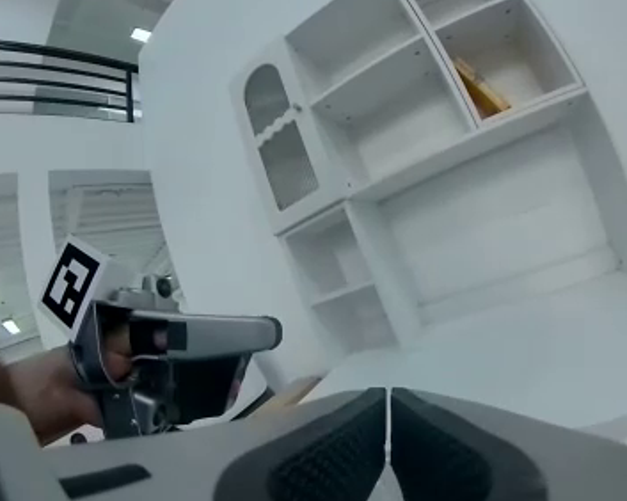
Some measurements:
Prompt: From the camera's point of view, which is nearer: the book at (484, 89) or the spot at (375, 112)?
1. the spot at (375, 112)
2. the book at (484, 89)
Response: 2

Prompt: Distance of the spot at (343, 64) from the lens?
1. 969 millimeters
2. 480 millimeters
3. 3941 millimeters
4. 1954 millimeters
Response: 1

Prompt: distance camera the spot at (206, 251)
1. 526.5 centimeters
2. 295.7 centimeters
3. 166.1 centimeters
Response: 3

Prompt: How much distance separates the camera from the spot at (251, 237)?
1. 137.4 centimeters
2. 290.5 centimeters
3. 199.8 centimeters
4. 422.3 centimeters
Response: 1

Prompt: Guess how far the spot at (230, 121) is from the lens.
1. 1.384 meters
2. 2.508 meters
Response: 1

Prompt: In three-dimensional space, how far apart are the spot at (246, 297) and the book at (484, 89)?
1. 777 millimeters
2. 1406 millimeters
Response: 2

